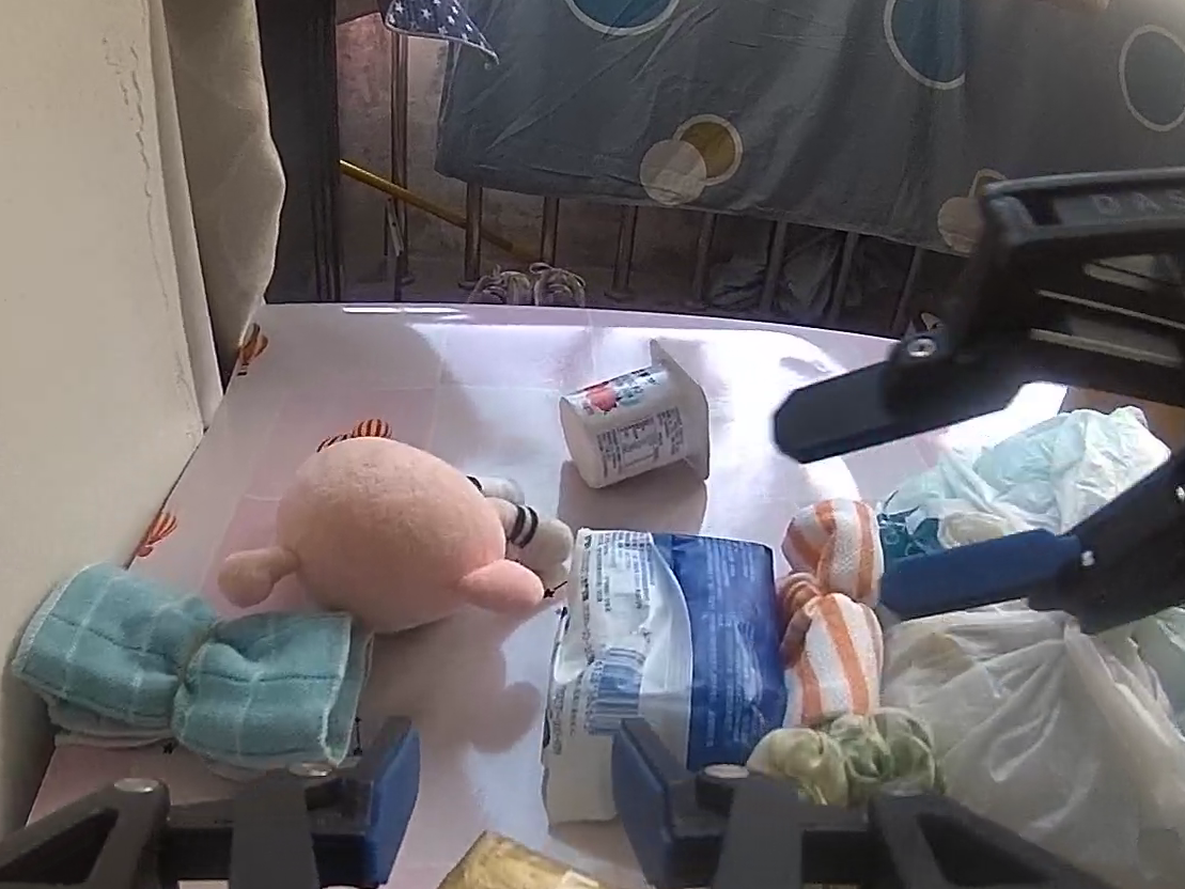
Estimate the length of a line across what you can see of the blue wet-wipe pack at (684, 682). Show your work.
Physical size ≈ 8.3 cm
Opposite edges: (551, 673), (786, 689)
Size in the image = sqrt((786 - 551)^2 + (689 - 673)^2) = 236 px
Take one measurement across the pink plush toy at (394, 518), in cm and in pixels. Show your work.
Physical size ≈ 7.6 cm
Opposite edges: (373, 631), (408, 445)
Size in the image = sqrt((408 - 373)^2 + (631 - 445)^2) = 189 px
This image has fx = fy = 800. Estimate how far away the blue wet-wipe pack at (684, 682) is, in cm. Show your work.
Distance from the camera = focal length * physical size / size in the image = 800 * 8.3 / 236 = 28.1 cm
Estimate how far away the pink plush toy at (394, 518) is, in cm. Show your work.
Distance from the camera = focal length * physical size / size in the image = 800 * 7.6 / 189 = 32.2 cm
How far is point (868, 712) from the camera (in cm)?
24.8
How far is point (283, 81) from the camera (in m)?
0.615
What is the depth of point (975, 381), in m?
0.137
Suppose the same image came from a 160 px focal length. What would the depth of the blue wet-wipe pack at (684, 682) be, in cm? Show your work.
Distance from the camera = focal length * physical size / size in the image = 160 * 8.3 / 236 = 5.6 cm
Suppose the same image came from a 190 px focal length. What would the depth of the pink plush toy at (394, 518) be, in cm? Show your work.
Distance from the camera = focal length * physical size / size in the image = 190 * 7.6 / 189 = 7.6 cm
